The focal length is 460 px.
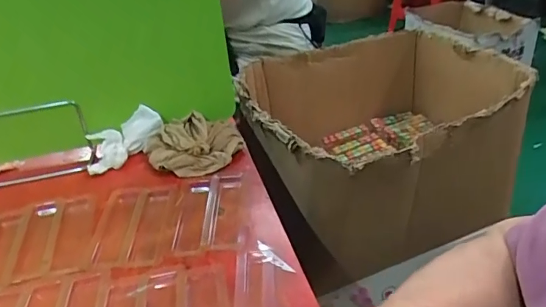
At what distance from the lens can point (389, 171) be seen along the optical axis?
2.365 feet

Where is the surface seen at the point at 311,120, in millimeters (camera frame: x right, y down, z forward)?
(108, -91, 1293)

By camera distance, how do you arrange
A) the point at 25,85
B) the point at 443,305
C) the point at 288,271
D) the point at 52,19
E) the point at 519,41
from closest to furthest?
the point at 443,305
the point at 288,271
the point at 52,19
the point at 25,85
the point at 519,41

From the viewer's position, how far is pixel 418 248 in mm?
925

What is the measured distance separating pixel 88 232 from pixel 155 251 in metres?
0.098

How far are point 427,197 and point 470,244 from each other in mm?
485

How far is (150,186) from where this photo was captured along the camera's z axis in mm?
602

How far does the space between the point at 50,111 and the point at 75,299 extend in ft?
1.029

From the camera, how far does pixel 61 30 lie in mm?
807

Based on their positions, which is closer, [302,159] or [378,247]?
[302,159]

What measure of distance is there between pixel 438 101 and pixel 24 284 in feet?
3.524

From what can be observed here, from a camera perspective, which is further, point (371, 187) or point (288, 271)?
point (371, 187)

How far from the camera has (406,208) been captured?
81.6 centimetres

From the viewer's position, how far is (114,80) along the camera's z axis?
34.39 inches

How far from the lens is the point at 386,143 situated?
3.594 ft

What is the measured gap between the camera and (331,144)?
1.120m

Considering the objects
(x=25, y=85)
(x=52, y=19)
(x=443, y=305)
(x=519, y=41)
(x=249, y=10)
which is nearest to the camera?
(x=443, y=305)

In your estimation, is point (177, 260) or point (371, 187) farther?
point (371, 187)

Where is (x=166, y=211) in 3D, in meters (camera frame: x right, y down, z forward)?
(-0.126, 0.069, 0.547)

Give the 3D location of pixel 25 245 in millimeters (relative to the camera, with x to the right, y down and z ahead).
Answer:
(-275, 102, 513)

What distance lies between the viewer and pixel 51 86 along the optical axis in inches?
35.60

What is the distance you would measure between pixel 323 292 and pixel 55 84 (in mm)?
664
